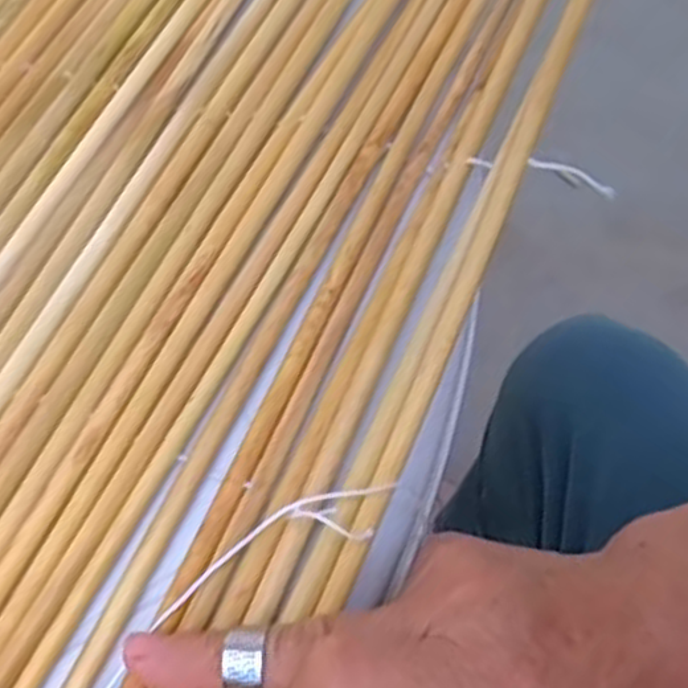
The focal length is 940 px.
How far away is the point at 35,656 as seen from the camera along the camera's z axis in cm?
25.8

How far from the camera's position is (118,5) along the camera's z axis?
35.5 cm

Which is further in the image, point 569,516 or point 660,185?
point 660,185

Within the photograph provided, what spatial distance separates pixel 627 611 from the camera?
9.89 inches

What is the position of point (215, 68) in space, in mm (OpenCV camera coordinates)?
(-48, -102, 346)

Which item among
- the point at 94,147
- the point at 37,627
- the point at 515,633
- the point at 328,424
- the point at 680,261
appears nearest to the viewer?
the point at 515,633

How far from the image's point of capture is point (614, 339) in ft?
1.921

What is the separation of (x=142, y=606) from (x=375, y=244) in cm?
13.9

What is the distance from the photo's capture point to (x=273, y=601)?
0.261m

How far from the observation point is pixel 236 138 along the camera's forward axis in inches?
13.18

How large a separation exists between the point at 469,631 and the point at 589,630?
35 mm

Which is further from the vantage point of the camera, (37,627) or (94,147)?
(94,147)

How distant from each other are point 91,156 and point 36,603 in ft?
0.501

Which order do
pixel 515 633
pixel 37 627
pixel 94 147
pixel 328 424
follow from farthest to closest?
pixel 94 147 > pixel 328 424 > pixel 37 627 > pixel 515 633

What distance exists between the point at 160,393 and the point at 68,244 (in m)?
0.063

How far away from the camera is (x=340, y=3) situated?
0.367 m

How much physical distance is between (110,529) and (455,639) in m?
0.107

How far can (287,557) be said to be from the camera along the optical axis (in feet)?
0.877

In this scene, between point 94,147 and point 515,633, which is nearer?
point 515,633

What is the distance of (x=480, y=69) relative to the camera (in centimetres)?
35.6

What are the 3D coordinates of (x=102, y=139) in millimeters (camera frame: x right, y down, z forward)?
(-86, -73, 331)

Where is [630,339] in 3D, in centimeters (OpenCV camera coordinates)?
(17.8, -0.3, 58.6)
